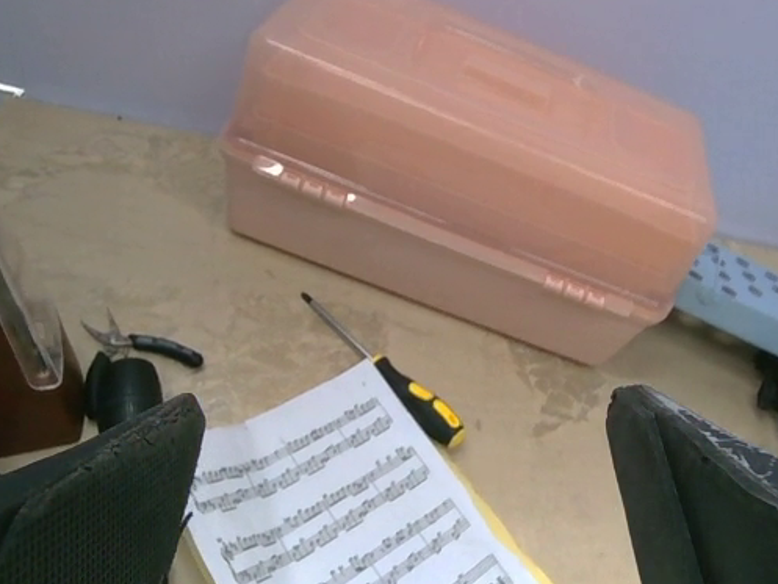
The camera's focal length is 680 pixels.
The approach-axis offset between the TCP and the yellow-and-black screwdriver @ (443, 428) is 20 cm.
